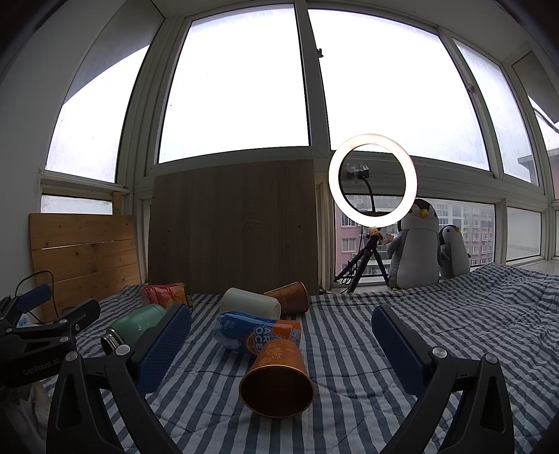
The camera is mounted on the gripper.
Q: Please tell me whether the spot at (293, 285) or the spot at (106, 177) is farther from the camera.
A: The spot at (106, 177)
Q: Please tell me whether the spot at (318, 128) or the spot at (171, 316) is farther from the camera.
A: The spot at (318, 128)
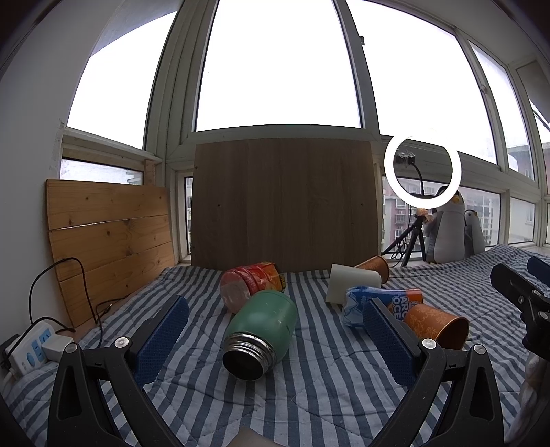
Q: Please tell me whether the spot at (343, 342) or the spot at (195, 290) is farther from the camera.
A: The spot at (195, 290)
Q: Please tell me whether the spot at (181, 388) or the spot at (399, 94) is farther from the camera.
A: The spot at (399, 94)
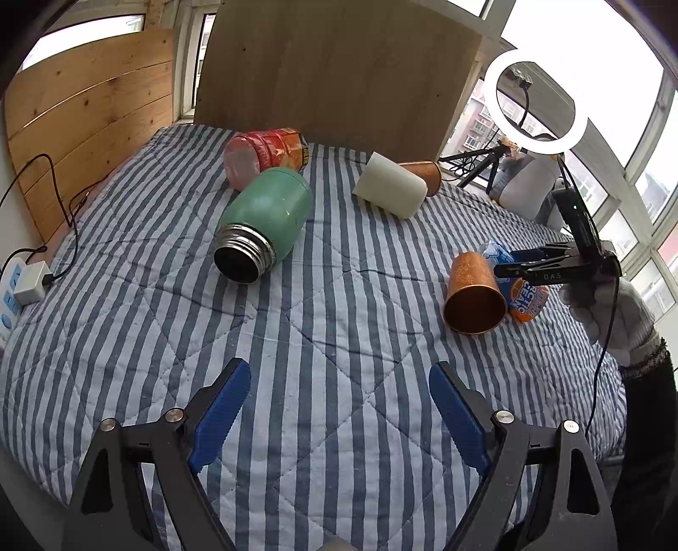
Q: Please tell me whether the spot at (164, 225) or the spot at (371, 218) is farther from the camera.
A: The spot at (371, 218)
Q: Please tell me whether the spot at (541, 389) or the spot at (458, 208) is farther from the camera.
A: The spot at (458, 208)
